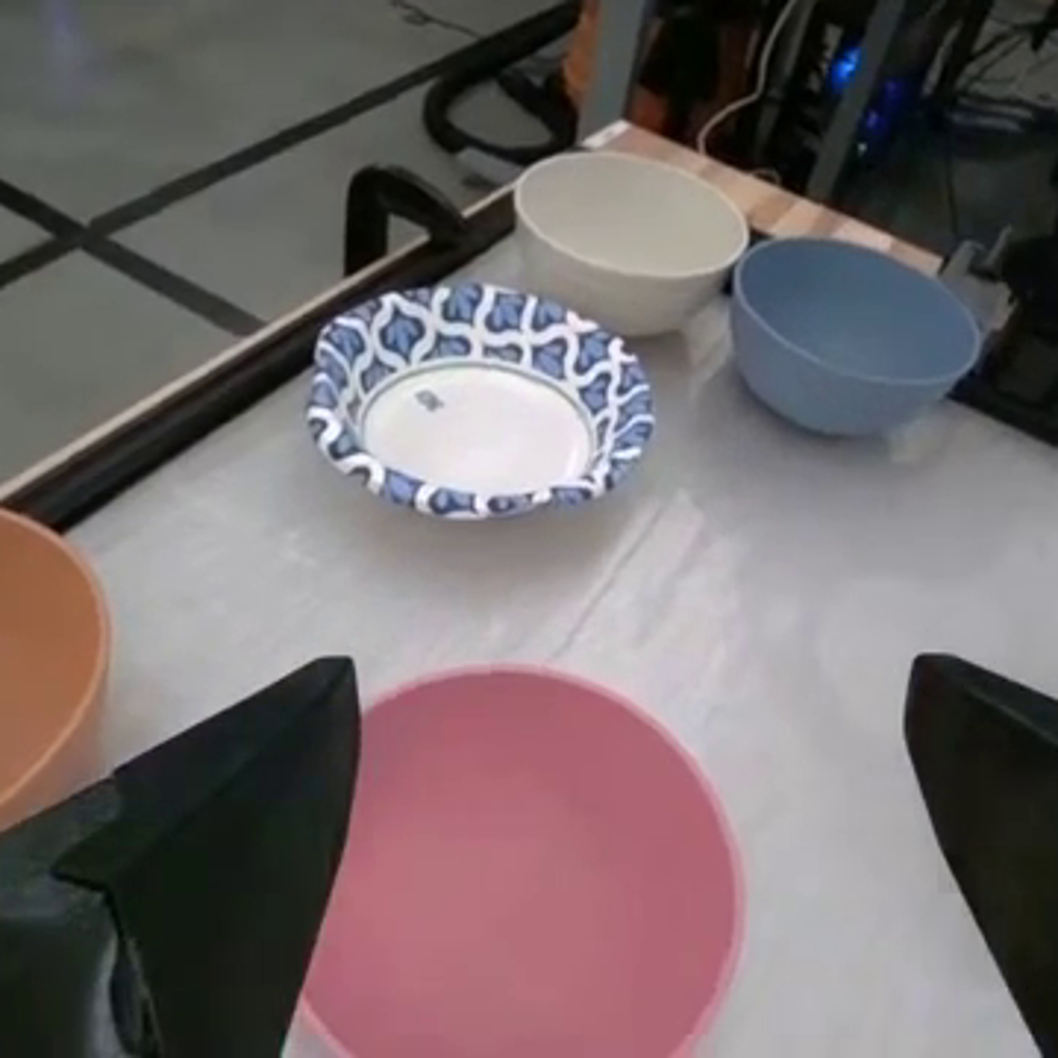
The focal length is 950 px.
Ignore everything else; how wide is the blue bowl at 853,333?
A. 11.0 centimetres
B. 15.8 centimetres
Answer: B.
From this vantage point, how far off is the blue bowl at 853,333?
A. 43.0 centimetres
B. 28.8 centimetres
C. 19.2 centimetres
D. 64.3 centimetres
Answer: D.
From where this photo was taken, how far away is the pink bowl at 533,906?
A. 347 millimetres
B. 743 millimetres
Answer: A.
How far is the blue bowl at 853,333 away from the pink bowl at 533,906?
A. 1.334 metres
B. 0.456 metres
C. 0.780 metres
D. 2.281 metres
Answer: B.
